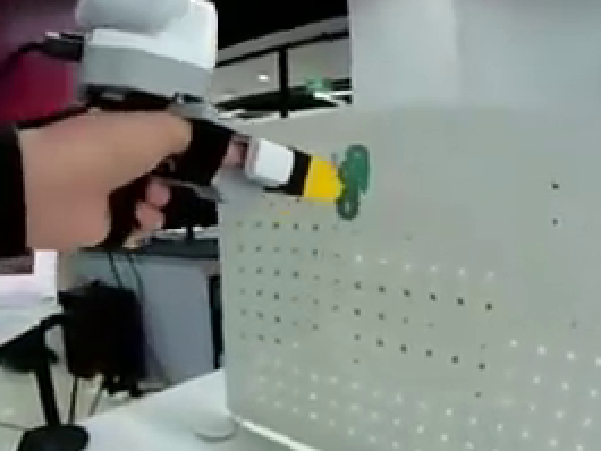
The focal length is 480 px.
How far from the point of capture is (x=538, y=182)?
0.34 metres

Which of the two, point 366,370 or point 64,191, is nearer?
point 64,191

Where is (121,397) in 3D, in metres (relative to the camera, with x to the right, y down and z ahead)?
(-0.978, 0.913, 2.352)

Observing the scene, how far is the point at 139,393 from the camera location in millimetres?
2402

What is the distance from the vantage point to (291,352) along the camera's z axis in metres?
0.51

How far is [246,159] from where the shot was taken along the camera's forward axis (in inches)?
10.02

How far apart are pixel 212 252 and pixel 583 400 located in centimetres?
233.3

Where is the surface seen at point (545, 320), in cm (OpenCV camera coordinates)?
(19.6, 6.6, 34.1)

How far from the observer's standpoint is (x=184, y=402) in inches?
25.10

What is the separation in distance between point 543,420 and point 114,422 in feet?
1.69

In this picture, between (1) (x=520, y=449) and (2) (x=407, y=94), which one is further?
(2) (x=407, y=94)

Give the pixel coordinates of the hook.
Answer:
(350, 180)

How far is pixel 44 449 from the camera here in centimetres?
43.9

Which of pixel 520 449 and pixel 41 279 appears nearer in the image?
pixel 520 449

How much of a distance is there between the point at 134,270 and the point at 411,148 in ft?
7.92

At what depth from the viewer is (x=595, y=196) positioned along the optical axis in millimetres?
314

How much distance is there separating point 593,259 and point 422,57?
101.47 inches

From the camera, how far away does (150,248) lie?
272.8 cm
